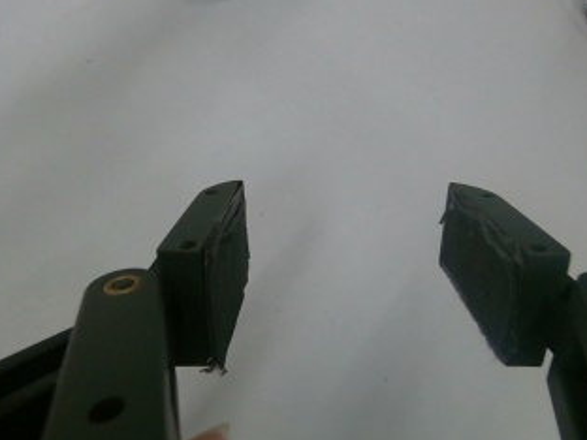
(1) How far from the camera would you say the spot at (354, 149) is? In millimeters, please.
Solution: About 181 millimeters from the camera.
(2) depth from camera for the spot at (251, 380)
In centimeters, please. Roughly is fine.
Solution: Depth: 14 centimeters.
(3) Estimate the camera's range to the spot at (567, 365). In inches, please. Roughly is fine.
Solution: Roughly 3 inches from the viewpoint.
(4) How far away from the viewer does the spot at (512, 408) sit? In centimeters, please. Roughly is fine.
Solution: I'd say 16 centimeters.
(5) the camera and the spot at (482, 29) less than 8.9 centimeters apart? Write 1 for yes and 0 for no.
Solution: 0
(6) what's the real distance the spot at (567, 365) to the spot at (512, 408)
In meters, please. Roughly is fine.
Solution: Around 0.11 meters, point to point.
